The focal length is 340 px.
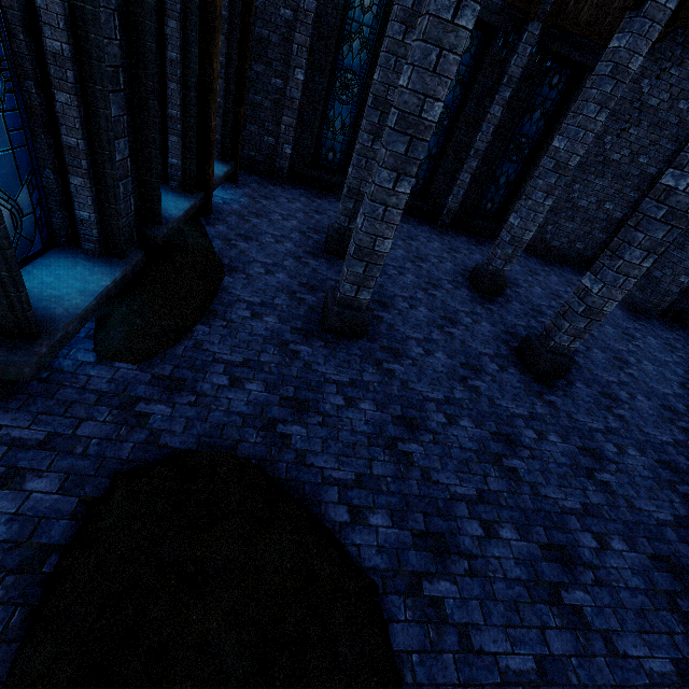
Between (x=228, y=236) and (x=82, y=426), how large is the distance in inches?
199

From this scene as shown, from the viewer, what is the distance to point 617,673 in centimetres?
302

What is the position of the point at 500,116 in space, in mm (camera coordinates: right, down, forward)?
(4777, -6991, 10578)

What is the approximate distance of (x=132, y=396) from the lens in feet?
12.3

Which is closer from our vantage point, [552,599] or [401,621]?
[401,621]

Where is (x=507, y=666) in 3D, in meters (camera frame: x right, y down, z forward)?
(1.34, 2.64, 2.82)

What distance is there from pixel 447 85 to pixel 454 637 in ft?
17.5

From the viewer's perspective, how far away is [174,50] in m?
5.44

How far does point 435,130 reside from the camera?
441 inches

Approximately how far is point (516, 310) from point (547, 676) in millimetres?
7339

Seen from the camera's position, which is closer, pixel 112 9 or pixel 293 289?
pixel 112 9

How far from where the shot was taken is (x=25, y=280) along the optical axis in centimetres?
367

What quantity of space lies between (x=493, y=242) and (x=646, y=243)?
28.4 feet

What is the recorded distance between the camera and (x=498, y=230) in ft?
42.4

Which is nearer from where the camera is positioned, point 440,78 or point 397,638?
point 397,638

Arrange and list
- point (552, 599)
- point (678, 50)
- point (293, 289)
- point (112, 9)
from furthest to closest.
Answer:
point (678, 50) → point (293, 289) → point (112, 9) → point (552, 599)

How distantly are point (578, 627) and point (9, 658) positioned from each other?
14.6 ft

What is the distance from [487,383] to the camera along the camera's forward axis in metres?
5.85

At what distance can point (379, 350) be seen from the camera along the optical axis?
5.71 metres

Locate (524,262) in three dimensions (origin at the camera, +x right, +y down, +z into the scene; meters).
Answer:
(6.46, -2.95, 12.34)

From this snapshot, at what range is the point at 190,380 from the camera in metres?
4.14

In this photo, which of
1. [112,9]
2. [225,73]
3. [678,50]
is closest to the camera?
[112,9]

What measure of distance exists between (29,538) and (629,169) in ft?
55.1
